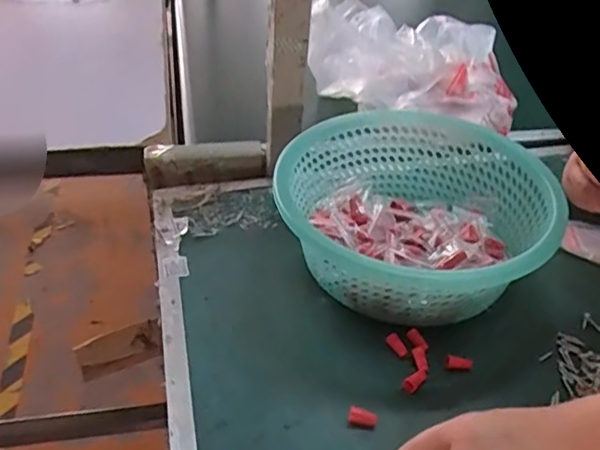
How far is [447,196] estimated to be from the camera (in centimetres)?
72.0

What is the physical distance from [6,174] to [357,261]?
1.656 feet

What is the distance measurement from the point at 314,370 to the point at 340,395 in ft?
0.111

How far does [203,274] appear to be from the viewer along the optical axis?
24.72 inches

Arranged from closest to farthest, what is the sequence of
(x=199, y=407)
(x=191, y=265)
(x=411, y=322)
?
(x=199, y=407), (x=411, y=322), (x=191, y=265)

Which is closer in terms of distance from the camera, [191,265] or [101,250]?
[191,265]

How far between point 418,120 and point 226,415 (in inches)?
15.68

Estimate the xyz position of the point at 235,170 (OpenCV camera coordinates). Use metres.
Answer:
(-0.085, -0.072, 0.788)

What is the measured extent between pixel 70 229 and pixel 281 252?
4.221 ft

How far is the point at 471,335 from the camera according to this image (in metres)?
0.567

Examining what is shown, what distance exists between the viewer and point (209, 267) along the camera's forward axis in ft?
2.079

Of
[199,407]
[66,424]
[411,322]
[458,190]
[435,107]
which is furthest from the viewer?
[66,424]

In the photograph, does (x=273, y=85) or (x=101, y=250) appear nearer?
(x=273, y=85)

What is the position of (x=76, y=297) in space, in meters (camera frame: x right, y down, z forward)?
(-0.582, 0.189, 1.560)

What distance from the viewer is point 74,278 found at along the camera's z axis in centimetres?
160.2

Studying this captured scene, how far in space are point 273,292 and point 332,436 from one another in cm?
16.2

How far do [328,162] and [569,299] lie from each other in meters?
0.292

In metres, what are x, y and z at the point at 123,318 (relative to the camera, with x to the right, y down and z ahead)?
(-0.451, 0.240, 1.536)

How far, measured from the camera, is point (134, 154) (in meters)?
0.777

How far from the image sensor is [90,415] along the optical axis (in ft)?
3.873

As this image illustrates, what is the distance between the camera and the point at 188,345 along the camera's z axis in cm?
54.6

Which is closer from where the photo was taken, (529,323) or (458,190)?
(529,323)

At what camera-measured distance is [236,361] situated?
537 millimetres
